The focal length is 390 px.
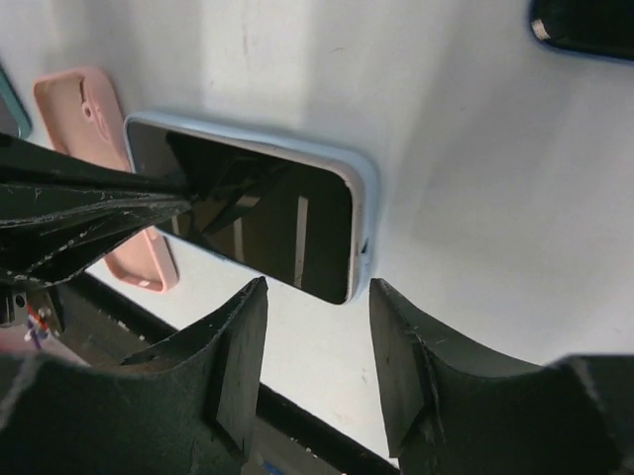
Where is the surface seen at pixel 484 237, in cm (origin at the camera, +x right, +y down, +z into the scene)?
(6.3, -0.1, 14.9)

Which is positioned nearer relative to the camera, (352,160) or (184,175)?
(352,160)

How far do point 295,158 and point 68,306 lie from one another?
1.247ft

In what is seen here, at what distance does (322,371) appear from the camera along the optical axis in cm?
23.9

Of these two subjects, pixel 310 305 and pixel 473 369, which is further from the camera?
pixel 310 305

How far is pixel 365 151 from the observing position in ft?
0.524

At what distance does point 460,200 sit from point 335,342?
0.372 feet

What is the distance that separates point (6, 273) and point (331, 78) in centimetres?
16.3

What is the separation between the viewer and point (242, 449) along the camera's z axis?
10.4 centimetres

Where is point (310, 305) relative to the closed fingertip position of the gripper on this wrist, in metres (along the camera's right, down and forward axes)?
(-0.005, 0.020, 0.068)

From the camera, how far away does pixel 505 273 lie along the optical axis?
151 mm

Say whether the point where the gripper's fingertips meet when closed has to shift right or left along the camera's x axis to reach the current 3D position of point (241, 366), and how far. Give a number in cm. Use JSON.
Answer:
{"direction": "left", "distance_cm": 2.0}

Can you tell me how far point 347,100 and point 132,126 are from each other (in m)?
0.127

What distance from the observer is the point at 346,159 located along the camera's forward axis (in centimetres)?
15.9

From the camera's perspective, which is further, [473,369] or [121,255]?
[121,255]

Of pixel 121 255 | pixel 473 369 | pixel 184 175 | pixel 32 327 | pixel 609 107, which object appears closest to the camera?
pixel 473 369

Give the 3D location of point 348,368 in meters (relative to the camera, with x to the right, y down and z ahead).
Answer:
(0.016, 0.075, 0.225)

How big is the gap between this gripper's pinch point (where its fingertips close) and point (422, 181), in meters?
0.057

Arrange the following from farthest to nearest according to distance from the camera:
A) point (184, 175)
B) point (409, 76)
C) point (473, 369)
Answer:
point (184, 175)
point (409, 76)
point (473, 369)

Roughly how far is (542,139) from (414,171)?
45 mm

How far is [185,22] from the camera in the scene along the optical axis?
17.7cm

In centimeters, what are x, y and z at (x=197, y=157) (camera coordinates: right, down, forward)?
(-6.2, -4.2, 19.5)

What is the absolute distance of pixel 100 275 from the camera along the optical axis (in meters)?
0.344

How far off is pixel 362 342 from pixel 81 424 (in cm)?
17.9

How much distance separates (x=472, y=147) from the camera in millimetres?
137

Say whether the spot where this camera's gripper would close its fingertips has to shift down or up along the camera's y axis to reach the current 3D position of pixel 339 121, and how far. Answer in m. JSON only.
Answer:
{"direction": "up", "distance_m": 0.066}

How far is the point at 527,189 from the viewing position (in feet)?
0.438
